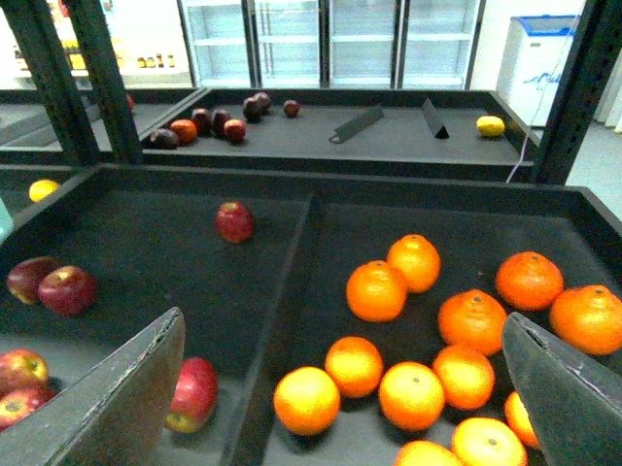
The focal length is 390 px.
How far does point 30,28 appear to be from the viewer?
906 mm

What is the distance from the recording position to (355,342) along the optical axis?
539 mm

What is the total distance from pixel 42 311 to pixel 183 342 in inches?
29.82

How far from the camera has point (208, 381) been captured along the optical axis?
1.630 feet

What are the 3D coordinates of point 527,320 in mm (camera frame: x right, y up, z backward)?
(52, -20, -93)

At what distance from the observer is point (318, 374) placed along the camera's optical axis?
49.2 cm

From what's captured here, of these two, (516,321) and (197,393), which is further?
(197,393)

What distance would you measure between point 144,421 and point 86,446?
0.018 meters

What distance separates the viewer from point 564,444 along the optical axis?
0.260ft

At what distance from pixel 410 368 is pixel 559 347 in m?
0.432

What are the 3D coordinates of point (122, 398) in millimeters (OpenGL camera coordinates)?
(-35, -30, -71)

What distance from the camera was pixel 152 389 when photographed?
0.266 feet

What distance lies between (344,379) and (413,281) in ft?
0.755

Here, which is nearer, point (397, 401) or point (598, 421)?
point (598, 421)

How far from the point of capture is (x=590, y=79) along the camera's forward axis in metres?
0.757

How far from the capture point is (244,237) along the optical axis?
82.6 cm

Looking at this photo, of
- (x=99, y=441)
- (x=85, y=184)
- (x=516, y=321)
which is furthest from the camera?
(x=85, y=184)
